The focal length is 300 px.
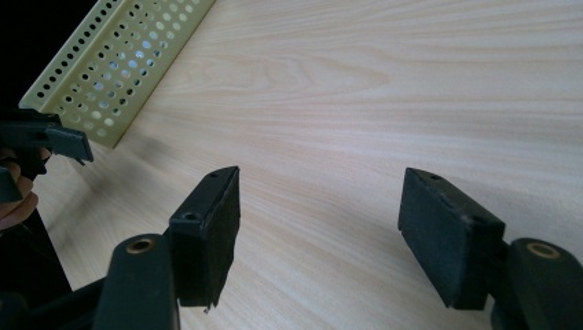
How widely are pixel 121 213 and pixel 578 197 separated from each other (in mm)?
324

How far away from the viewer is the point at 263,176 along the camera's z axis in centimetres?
19.8

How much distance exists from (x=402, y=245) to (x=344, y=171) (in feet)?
0.165

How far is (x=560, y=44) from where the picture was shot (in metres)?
0.128

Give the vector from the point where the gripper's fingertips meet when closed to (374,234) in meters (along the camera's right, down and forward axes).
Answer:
(0.030, 0.024, 0.026)

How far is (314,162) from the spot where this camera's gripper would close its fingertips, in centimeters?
6.7

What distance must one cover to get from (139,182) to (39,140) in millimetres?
86

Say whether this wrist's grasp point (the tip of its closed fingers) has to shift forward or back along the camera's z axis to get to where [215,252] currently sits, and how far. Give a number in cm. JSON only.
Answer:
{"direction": "back", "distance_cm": 3.9}

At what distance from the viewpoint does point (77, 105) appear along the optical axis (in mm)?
333

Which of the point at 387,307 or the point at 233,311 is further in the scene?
the point at 233,311

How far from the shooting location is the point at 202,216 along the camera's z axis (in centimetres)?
6.9

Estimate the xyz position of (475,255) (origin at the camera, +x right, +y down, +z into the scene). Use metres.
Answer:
(0.042, 0.020, 0.067)

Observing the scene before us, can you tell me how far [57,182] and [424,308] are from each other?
526 millimetres

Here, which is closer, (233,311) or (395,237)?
(395,237)

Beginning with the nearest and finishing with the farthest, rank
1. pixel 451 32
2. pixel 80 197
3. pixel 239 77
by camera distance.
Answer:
pixel 451 32, pixel 239 77, pixel 80 197

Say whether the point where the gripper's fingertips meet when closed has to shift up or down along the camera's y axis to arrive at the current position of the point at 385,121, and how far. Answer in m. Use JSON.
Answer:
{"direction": "up", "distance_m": 0.032}

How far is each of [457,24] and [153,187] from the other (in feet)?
0.870

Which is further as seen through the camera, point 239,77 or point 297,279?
point 239,77

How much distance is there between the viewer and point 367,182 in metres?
0.152

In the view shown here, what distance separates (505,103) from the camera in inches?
5.14

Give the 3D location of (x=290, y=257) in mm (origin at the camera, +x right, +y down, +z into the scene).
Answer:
(0, 49, 158)

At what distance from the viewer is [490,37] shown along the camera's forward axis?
14.8 cm

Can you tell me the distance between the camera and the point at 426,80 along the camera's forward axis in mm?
159

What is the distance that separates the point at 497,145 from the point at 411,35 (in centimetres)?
8.9

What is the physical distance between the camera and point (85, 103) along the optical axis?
339 millimetres

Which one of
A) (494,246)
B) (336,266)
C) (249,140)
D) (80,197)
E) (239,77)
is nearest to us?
(494,246)

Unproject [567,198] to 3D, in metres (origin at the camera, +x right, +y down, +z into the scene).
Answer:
(0.098, 0.012, 0.105)
